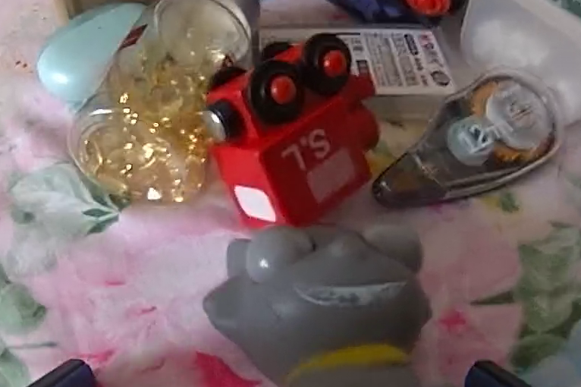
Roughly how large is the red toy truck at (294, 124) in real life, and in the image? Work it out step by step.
Real span ≈ 4.8 cm
Endpoints: (262, 61), (335, 205)
Span in the image = √((335 - 262)² + (205 - 61)²) = 161 px
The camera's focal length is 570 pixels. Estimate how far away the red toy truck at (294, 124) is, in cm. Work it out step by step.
Distance from the camera = focal length × real span / span in the image = 570 × 4.8 / 161 = 17.0 cm
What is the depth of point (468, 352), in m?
0.158
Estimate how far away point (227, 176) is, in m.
0.168
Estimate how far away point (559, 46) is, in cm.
19.3
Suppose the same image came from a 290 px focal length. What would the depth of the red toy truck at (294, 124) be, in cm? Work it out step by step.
Distance from the camera = focal length × real span / span in the image = 290 × 4.8 / 161 = 8.6 cm
